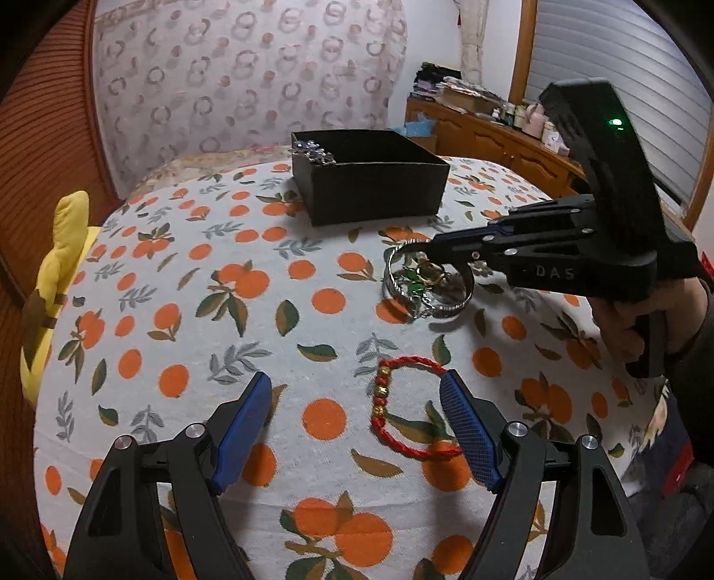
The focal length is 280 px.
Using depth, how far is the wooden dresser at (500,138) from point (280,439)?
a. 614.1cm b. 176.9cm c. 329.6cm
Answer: b. 176.9cm
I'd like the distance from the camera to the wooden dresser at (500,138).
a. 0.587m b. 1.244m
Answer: b. 1.244m
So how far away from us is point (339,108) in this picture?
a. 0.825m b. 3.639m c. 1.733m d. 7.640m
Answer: c. 1.733m
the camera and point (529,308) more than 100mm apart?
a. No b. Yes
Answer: b. Yes
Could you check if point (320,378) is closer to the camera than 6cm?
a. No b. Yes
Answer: a. No
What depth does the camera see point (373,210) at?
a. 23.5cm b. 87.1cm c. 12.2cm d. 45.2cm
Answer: a. 23.5cm
